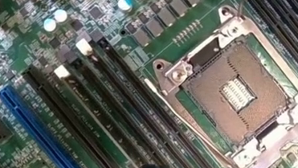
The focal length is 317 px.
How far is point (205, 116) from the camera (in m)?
0.210
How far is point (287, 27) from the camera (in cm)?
20.9
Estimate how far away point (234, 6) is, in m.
0.209
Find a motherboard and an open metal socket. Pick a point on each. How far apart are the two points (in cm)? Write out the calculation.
Motherboard: at (116, 10), depth ≈ 20.8 cm
Open metal socket: at (241, 90), depth ≈ 21.0 cm
Offset in the image plane ≈ 9.8 cm
Depth offset = 21.0 − 20.8 = 0.2 cm
Distance = √(offset in the image plane² + depth offset²) = √(9.8² + 0.2²) = 9.8 cm
